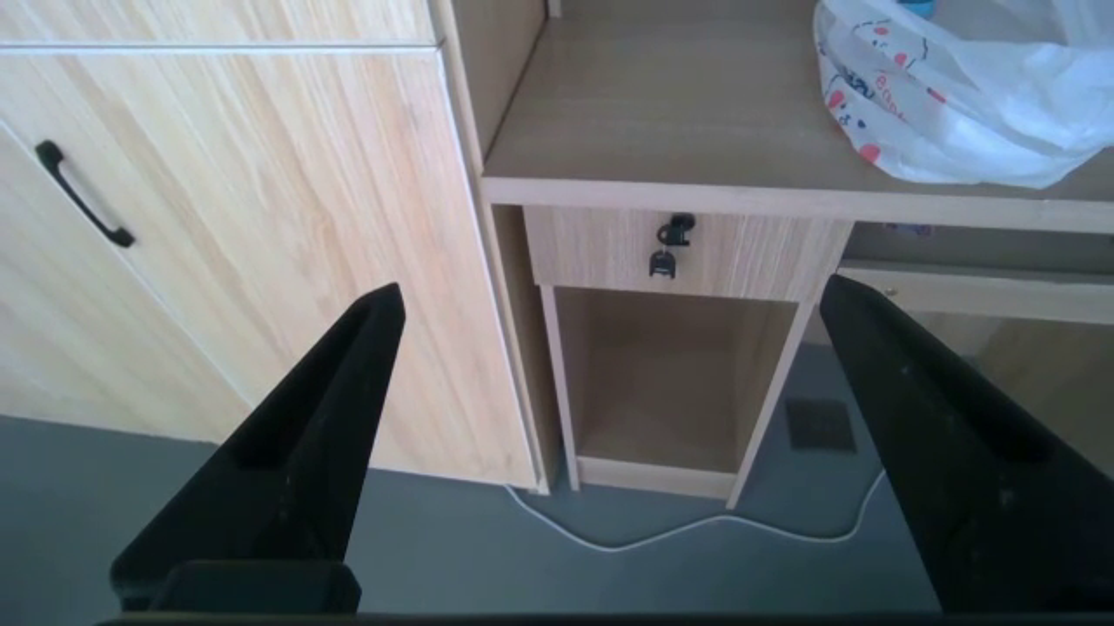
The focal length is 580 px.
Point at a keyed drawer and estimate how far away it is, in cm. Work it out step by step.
Position in the image: (756, 258)
Edges: (529, 246), (837, 261)
Apparent size = sqrt((837 - 529)^2 + (261 - 246)^2) = 308 px
True size ≈ 28.0 cm
Distance from the camera = focal length * true size / apparent size = 580 * 28.0 / 308 = 52.7 cm
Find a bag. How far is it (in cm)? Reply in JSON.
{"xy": [968, 94], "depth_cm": 38.4}
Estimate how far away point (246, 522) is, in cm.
7.6
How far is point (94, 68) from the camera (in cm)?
46.2
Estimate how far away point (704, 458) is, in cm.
91.2
